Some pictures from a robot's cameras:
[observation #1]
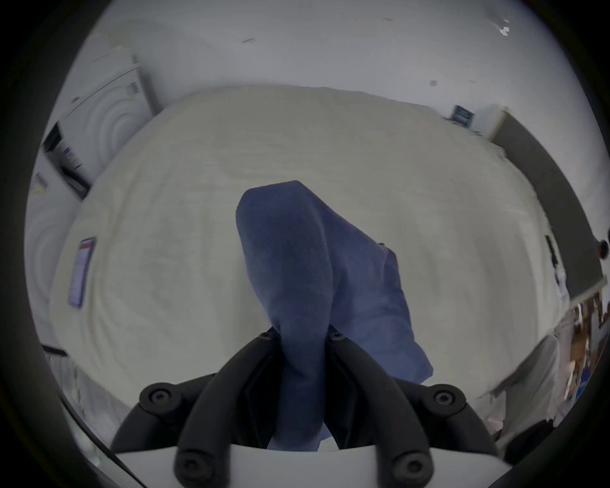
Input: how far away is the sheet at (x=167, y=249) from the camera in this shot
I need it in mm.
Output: About 237 mm.
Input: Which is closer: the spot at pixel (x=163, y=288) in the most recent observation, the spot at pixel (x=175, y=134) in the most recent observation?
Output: the spot at pixel (x=163, y=288) in the most recent observation
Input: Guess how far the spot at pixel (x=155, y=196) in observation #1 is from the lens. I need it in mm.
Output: 286 mm, roughly.
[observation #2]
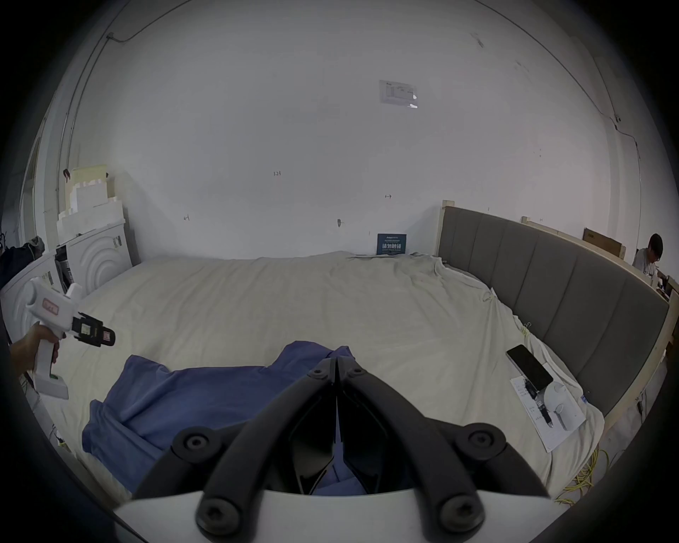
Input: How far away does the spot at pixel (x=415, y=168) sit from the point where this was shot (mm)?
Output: Around 991 mm.
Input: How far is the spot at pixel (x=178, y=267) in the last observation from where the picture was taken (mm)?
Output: Looks like 903 mm.
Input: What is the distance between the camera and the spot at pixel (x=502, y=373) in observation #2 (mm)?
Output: It's about 321 mm away.
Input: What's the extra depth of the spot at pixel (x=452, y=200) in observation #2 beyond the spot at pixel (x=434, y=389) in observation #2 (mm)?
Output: The spot at pixel (x=452, y=200) in observation #2 sits 733 mm further back.
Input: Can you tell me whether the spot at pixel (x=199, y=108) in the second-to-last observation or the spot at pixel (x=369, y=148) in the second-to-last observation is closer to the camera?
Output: The nearer one is the spot at pixel (x=369, y=148) in the second-to-last observation.
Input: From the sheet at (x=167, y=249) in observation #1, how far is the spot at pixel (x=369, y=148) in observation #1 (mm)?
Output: The distance is about 463 mm.
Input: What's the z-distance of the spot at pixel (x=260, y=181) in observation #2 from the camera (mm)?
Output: 982 mm or so.
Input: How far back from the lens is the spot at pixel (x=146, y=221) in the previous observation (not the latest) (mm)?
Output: 257 mm from the camera.
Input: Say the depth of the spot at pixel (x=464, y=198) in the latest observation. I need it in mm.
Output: Close to 1054 mm.
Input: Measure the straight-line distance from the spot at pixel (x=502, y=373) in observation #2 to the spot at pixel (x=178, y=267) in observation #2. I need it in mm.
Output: I'd say 1439 mm.
